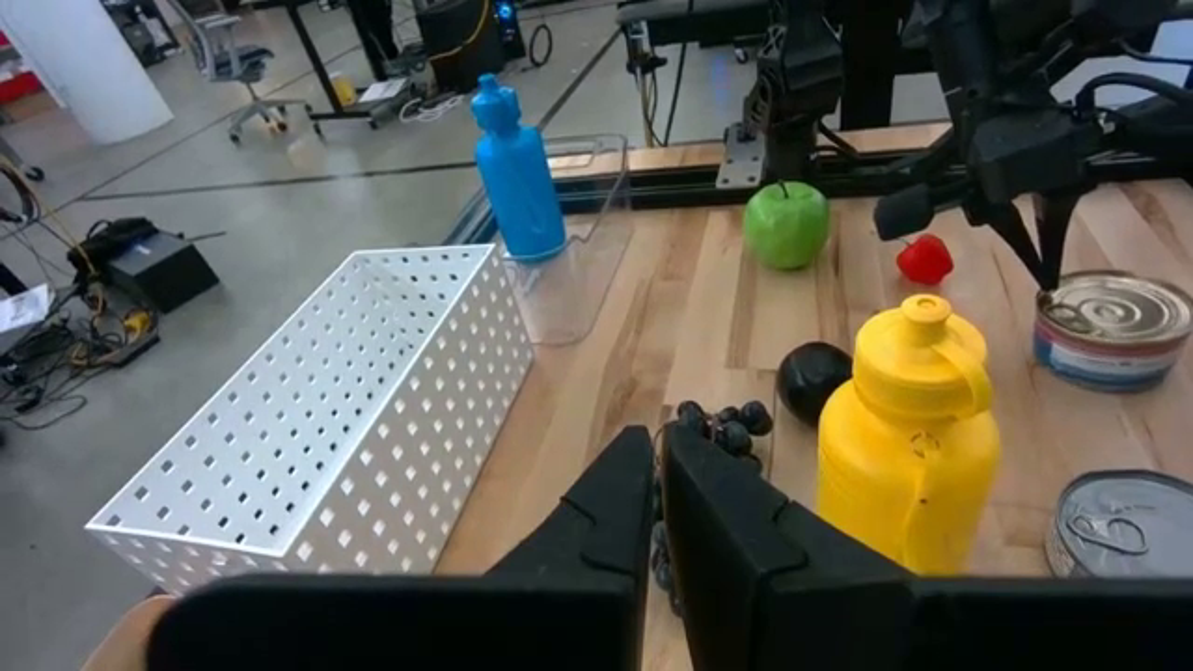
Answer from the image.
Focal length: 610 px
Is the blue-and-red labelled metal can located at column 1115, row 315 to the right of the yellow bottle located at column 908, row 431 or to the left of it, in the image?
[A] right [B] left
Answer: [A]
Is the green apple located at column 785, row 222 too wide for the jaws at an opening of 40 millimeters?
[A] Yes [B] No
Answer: [A]
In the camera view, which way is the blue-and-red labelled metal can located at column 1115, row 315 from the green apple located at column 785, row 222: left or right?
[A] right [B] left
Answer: [A]
